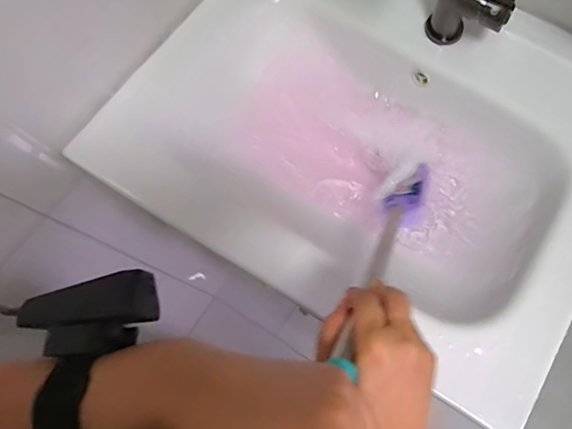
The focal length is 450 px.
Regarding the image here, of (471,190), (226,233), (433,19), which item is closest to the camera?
(433,19)

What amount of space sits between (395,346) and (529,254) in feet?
0.981

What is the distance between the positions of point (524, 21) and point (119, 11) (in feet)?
1.768

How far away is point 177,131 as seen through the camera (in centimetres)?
63.4

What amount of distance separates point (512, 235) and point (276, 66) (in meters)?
0.392

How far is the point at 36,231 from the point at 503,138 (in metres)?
0.644

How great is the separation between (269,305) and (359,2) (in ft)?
1.573

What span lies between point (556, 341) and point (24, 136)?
658mm

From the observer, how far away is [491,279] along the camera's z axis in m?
0.515

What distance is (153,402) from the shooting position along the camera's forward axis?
0.783ft

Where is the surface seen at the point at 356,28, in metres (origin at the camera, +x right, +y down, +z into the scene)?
(0.101, -0.261, 0.617)

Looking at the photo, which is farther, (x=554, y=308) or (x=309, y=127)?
(x=309, y=127)

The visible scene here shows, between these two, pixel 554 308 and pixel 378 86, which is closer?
pixel 554 308

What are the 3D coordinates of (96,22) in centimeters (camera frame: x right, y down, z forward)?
(-23.2, -24.3, 60.9)

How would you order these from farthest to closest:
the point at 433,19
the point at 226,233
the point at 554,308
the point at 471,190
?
the point at 226,233, the point at 471,190, the point at 433,19, the point at 554,308

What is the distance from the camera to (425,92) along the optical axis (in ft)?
2.051

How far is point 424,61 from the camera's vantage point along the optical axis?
61.2 cm

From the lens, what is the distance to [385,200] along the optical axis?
609 millimetres

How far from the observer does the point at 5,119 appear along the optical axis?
0.579 metres

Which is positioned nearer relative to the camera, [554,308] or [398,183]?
[554,308]

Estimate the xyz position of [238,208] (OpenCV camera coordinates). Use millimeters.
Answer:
(-64, -10, 677)

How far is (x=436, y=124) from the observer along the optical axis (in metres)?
0.630

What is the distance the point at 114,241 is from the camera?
704mm
